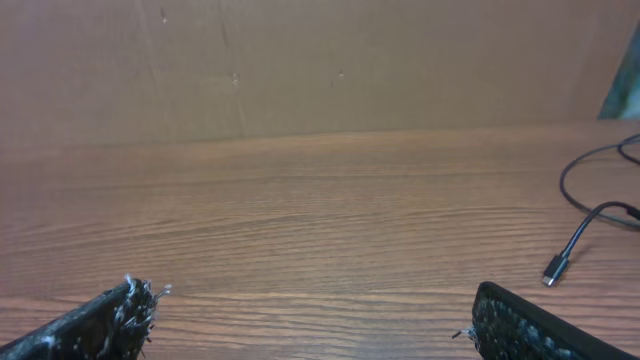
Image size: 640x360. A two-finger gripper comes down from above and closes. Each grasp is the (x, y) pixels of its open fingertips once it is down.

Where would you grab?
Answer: [[545, 248], [584, 266]]

